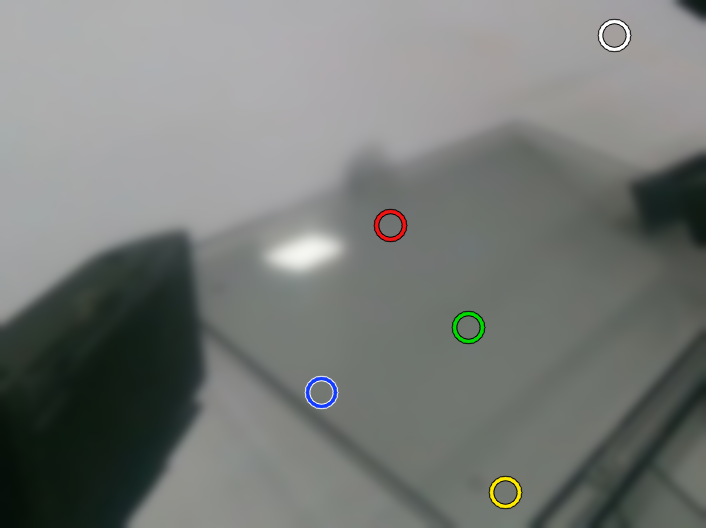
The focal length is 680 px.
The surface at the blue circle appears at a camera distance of 187 mm.
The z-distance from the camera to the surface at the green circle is 216 mm.
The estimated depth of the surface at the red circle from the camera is 242 mm.
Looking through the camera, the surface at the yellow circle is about 177 mm away.
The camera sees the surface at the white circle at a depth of 410 mm.
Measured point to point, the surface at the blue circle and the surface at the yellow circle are 56 mm apart.
